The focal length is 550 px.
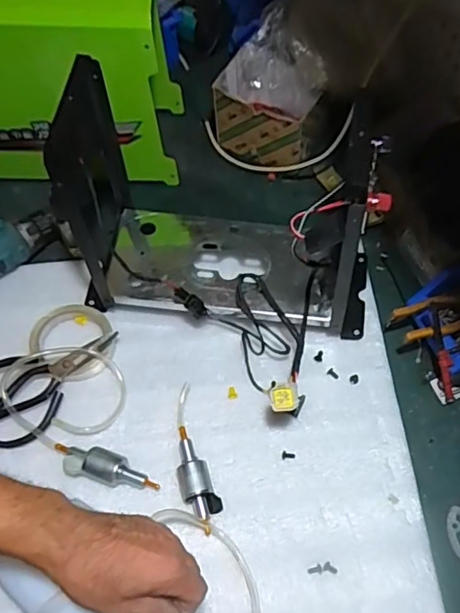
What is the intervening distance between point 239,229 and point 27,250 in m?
0.273

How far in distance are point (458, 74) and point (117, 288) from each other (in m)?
0.537

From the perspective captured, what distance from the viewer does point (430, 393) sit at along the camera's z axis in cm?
66.4

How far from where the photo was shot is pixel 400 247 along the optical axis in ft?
2.443

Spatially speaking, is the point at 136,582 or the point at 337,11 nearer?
the point at 136,582

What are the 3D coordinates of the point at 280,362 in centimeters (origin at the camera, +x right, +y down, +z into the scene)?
(6.5, 7.4, 68.3)

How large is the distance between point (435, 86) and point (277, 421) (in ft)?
1.691

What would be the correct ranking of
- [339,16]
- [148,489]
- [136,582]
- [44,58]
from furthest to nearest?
[339,16]
[44,58]
[148,489]
[136,582]

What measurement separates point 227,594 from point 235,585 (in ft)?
0.040

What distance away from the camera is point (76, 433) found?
64.4 cm

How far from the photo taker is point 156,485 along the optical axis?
598 mm

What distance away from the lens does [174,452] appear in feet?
2.069

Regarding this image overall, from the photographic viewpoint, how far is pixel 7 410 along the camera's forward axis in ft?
2.152

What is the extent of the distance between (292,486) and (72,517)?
0.917ft

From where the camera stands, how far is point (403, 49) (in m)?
0.811

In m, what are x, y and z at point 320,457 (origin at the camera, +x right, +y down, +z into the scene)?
(0.107, 0.181, 0.623)

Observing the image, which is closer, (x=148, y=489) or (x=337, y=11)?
(x=148, y=489)

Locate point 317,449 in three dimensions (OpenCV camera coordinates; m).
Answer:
(0.105, 0.174, 0.628)

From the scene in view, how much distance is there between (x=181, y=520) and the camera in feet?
1.915

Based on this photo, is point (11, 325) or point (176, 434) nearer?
point (176, 434)

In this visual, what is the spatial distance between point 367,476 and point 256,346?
0.695ft

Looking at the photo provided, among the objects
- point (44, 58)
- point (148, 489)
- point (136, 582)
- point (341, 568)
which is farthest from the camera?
point (44, 58)

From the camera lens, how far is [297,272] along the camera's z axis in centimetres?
69.8
